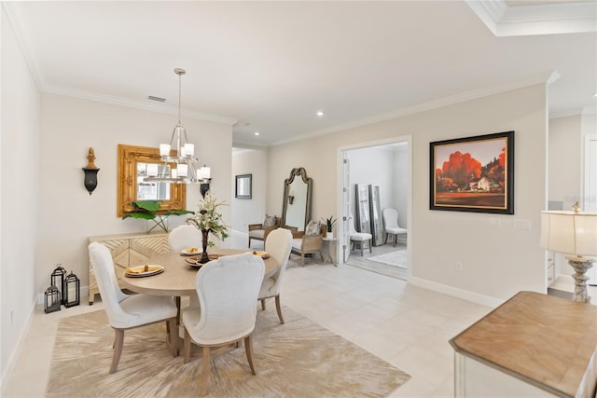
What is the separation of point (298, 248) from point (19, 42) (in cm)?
461

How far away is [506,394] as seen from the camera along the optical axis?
98cm

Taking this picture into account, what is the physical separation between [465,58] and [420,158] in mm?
1730

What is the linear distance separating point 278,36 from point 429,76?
6.06 feet

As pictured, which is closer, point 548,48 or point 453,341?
point 453,341

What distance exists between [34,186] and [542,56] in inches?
218

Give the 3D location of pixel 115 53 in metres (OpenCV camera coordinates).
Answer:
(-1.76, -1.40, 2.78)

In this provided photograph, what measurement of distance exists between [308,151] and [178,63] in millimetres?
3728

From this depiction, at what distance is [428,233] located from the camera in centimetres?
426

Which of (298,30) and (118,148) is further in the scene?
(118,148)

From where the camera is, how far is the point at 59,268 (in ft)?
11.6

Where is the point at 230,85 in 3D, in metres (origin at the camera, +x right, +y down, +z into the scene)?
(-0.83, -1.40, 3.56)

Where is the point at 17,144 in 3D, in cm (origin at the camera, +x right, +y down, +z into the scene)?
(-237, -46, 244)

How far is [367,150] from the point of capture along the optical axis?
7766mm

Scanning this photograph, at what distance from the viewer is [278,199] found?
7.32 meters

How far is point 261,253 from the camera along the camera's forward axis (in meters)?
3.09

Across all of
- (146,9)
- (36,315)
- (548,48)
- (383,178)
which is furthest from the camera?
(383,178)

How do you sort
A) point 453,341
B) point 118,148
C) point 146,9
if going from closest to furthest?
1. point 453,341
2. point 146,9
3. point 118,148

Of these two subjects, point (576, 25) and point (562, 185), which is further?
point (562, 185)

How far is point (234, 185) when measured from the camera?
9.35 m

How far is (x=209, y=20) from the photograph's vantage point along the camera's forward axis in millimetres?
2242

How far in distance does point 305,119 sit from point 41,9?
12.1 ft

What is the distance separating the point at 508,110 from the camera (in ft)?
11.3
